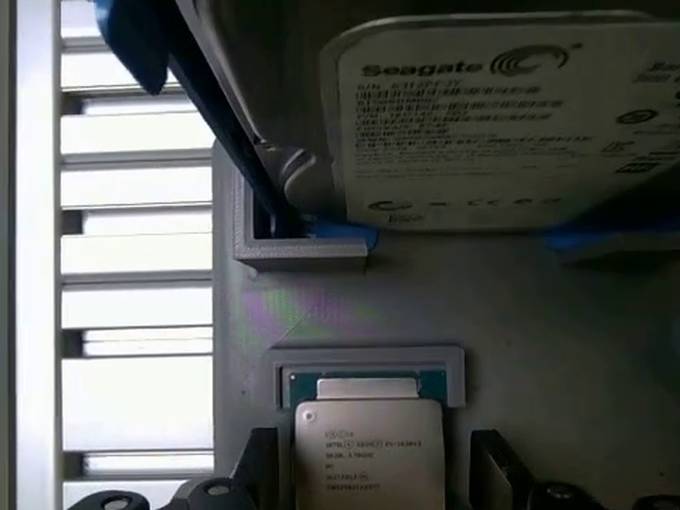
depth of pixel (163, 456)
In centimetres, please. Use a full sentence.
Pixel (163, 456) is at a depth of 17.5 centimetres.

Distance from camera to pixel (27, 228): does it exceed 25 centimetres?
No

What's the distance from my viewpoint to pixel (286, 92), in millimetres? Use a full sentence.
The camera is separated from pixel (286, 92) by 69 millimetres.

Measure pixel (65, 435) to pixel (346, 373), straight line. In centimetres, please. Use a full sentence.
The real-world distance between pixel (65, 435) and pixel (346, 373) is approximately 9.6 centimetres.

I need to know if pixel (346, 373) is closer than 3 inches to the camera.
No

